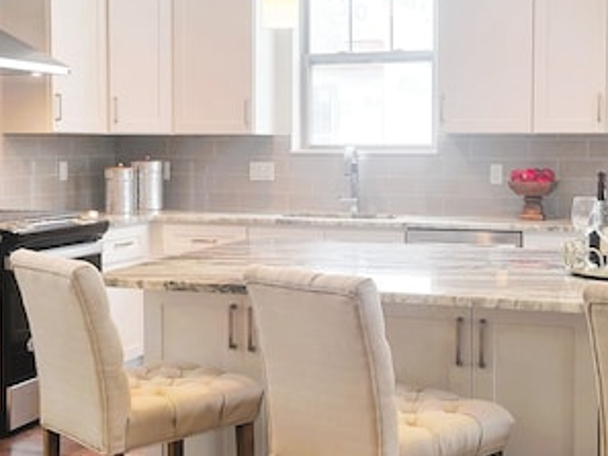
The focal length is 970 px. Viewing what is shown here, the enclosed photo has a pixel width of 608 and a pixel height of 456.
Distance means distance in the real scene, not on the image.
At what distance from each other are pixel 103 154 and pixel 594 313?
4661mm

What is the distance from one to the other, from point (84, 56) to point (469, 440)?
3.74m

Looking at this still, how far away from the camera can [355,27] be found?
19.2 feet

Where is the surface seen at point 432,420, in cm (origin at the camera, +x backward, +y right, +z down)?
(-241, 32, 48)

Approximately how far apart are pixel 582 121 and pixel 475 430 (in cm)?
293

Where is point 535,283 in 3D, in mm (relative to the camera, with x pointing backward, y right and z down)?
(-2708, 652, 155)

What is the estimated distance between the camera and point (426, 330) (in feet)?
9.36

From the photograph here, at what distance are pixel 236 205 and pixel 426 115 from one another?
4.35 ft

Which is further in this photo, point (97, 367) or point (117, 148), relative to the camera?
point (117, 148)

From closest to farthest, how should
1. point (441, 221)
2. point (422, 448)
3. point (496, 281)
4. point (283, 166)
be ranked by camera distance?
point (422, 448) → point (496, 281) → point (441, 221) → point (283, 166)

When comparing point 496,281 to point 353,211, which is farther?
point 353,211

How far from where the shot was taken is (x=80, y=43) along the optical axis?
5371 mm

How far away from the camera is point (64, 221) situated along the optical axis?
4666mm

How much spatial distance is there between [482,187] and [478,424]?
10.7 feet

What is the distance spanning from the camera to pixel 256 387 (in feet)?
9.26

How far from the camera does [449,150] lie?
5595 millimetres

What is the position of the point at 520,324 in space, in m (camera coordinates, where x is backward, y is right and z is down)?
(-2.74, 0.62, 0.27)

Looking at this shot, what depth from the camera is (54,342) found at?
261 cm

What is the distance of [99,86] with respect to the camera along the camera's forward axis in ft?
18.1

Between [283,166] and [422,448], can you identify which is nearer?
[422,448]

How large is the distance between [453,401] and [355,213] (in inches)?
121

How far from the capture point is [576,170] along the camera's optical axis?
5.33 meters

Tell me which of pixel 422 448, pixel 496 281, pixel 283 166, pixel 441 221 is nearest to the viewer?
pixel 422 448
